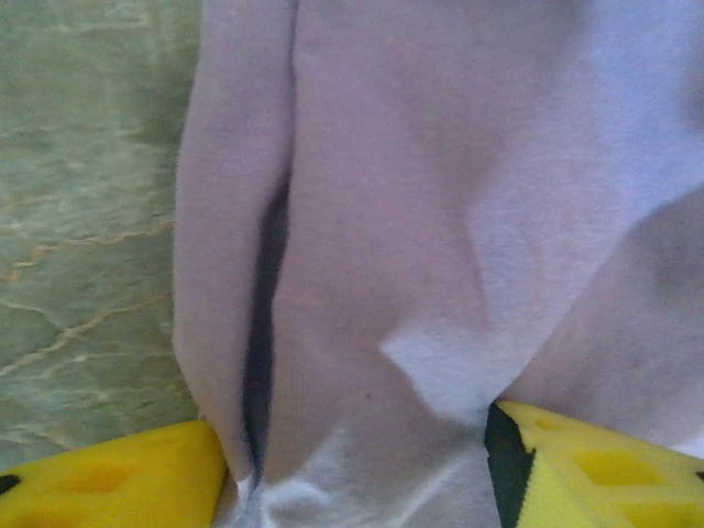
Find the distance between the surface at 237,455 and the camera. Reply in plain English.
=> The camera is 0.085 m from the surface at 237,455.
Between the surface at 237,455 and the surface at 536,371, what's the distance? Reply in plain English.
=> Approximately 0.066 m.
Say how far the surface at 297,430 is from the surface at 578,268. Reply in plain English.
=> Looks like 0.067 m.
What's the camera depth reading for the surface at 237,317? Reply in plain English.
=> 0.079 m.
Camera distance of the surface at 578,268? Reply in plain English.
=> Depth: 0.091 m.
